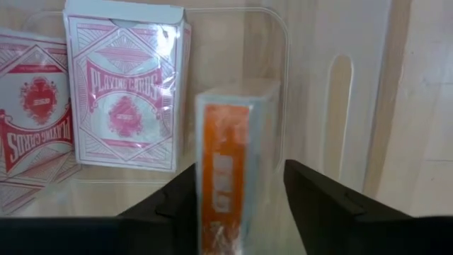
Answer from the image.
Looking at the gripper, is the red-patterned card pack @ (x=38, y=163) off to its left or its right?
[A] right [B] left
[B] left

